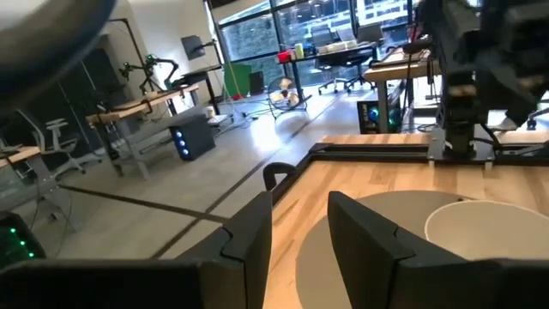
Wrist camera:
Is the Euclidean distance from the gripper fingertips to the bowl at (489, 232) greater than 200 millimetres? True or false?
True
To bring the bowl at (489, 232) to the plate at (316, 268), is the motion to the right or to the left in the image?
Left
Based on this camera view, which vertical direction (down or up) increases the gripper's clearance from the plate at (316, 268)?
Up
